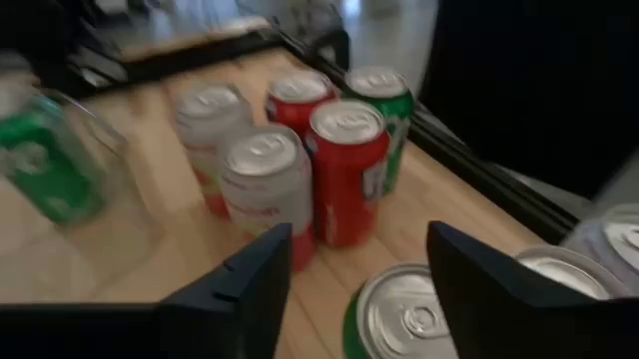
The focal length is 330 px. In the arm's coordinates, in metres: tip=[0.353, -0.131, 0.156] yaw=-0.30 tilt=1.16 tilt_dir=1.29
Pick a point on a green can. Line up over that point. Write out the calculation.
Green can: at (400, 314)
Where the gripper would land: (349, 301)
Error right in the picture ≈ 0.021 m
Error up in the picture ≈ -0.007 m
Picture right, in the arm's axes = (cos(yaw), sin(yaw)) = (cos(-0.30), sin(-0.30)) = (0.955, -0.296)
Picture up, in the arm's axes = (-sin(yaw), cos(yaw)) = (0.296, 0.955)
Move = error right · picture right + error up · picture up = 0.021 · (0.955, -0.296) + (-0.007) · (0.296, 0.955) = (0.018, -0.013) m
Target = tip + move = (0.353, -0.131) + (0.018, -0.013) = (0.371, -0.144) m
Distance to move = √(0.018² + (-0.013)²) = 0.022 m
Lined up before the move (within 0.02 m)? 0.022 ≥ 0.02, so no
